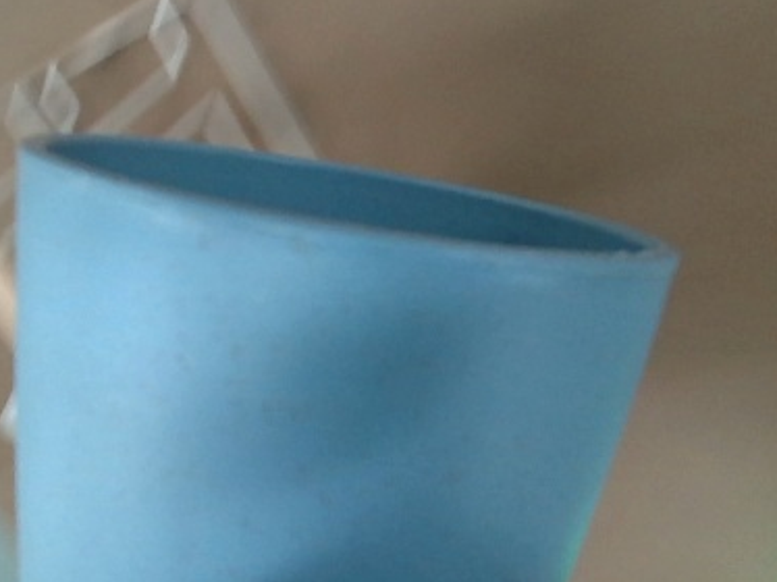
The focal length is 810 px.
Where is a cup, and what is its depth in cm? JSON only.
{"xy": [325, 395], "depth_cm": 7.3}
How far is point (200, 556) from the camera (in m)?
0.081
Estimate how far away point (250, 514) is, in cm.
7.8
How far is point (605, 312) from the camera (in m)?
0.078
